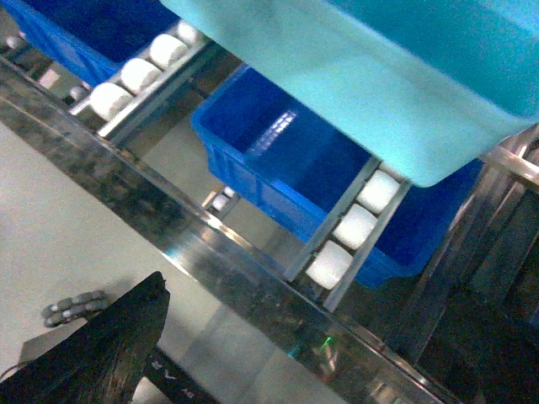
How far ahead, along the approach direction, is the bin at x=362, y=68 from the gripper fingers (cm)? 14.5 cm in the pointing direction.
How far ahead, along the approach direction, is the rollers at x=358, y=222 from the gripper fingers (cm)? 14.0 cm in the pointing direction.
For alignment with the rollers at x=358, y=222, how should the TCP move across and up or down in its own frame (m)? It's 0.051 m to the right and 0.067 m down.
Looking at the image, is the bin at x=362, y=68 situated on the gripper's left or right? Going by the photo, right.
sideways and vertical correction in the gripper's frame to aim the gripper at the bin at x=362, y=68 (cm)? The alignment correction needed for the bin at x=362, y=68 in the end effector's frame is 4.1 cm to the right and 4.1 cm up.
